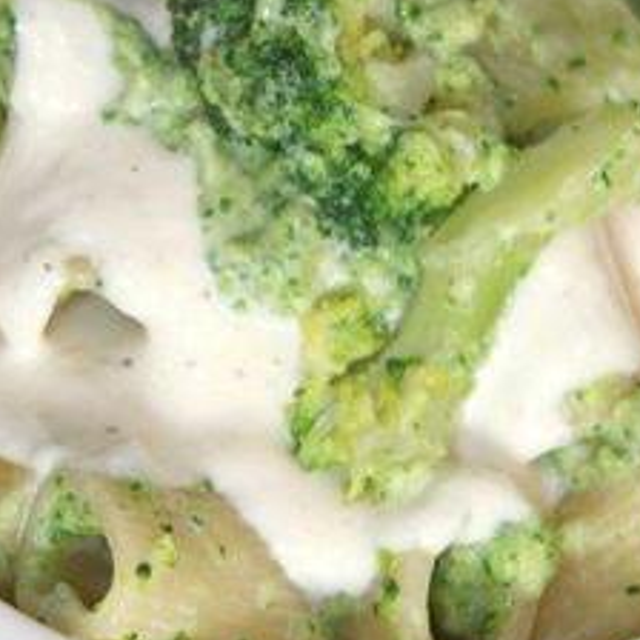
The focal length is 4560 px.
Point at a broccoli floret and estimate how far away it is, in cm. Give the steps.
Position in the image: (470, 301)
Edges: (330, 470), (635, 104)
Size in the image = √((635 - 330)² + (470 - 104)²) = 476 px
True size ≈ 5.6 cm
Depth = focal length × true size / size in the image = 4560 × 5.6 / 476 = 53.6 cm
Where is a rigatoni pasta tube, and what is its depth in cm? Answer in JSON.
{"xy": [167, 581], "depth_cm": 52.5}
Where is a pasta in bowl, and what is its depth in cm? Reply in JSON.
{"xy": [355, 275], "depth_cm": 54.3}
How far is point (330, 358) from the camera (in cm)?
54.1
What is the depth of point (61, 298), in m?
0.552
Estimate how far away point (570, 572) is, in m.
0.546
